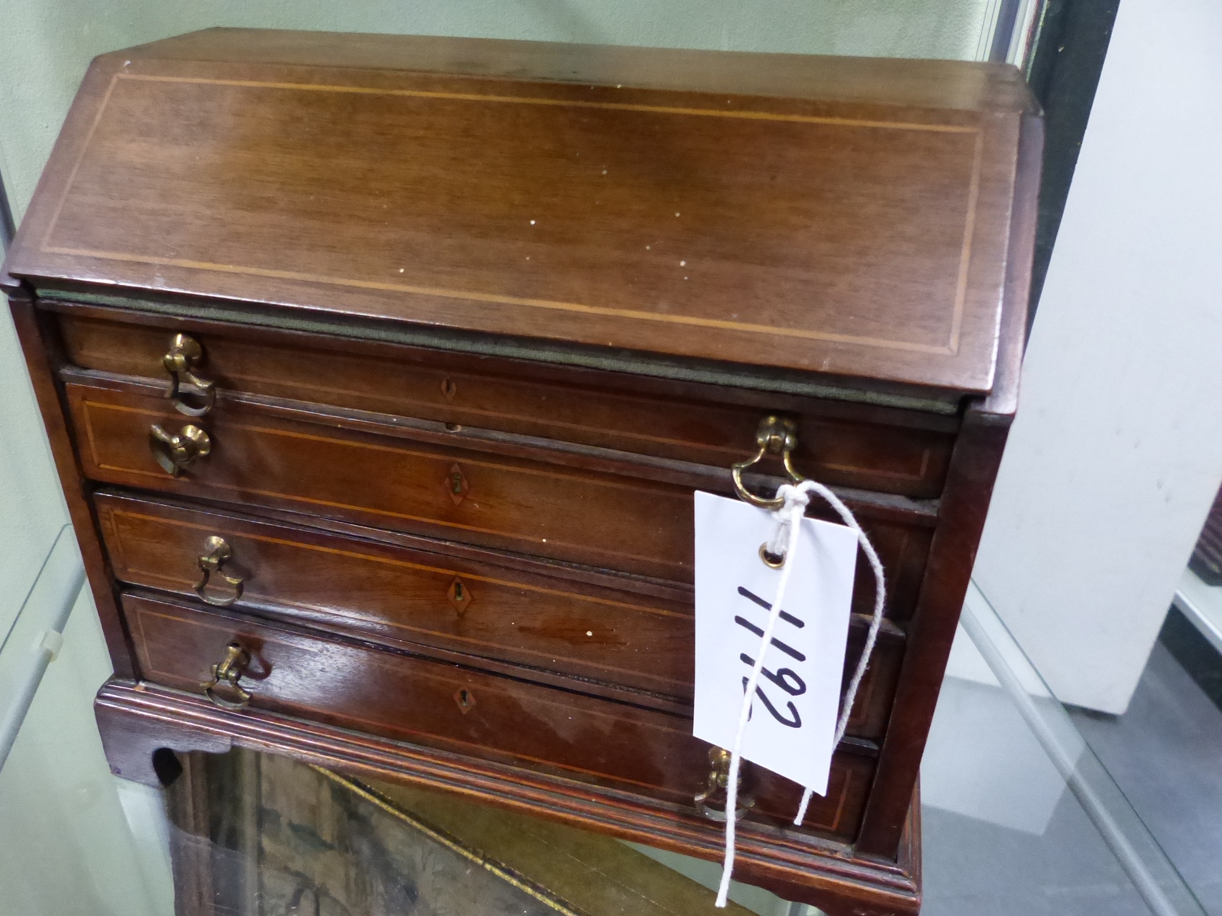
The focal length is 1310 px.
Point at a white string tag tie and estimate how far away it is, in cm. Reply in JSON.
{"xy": [781, 631], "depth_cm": 37.3}
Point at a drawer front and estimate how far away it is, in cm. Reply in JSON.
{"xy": [531, 402], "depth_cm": 37.6}
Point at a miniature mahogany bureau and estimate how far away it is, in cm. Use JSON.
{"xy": [520, 407], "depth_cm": 37.8}
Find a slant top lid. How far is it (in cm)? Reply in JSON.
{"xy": [560, 198], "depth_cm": 37.8}
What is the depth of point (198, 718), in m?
0.484
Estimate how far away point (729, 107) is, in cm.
38.4
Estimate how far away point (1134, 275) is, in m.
0.520
